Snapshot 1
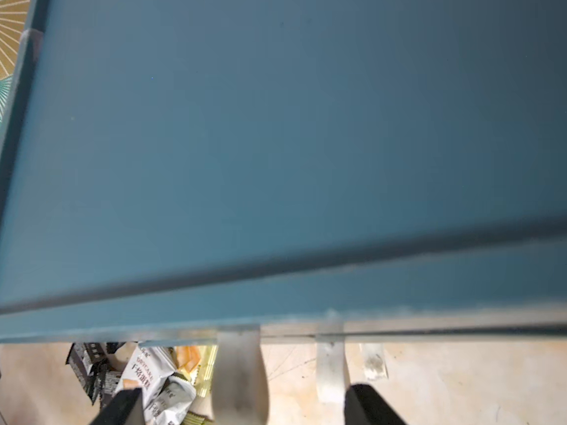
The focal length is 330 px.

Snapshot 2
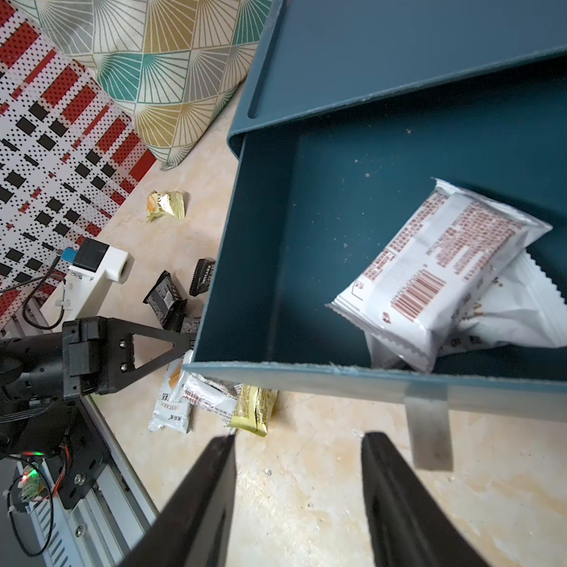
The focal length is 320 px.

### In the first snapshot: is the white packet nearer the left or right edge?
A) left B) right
A

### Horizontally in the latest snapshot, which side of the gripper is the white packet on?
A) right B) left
A

